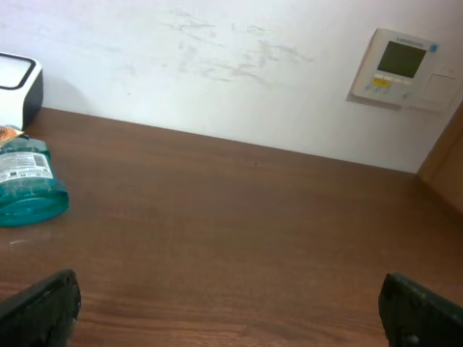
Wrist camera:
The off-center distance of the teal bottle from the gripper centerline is 0.22 metres to the left.
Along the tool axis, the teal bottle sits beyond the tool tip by 0.22 metres.
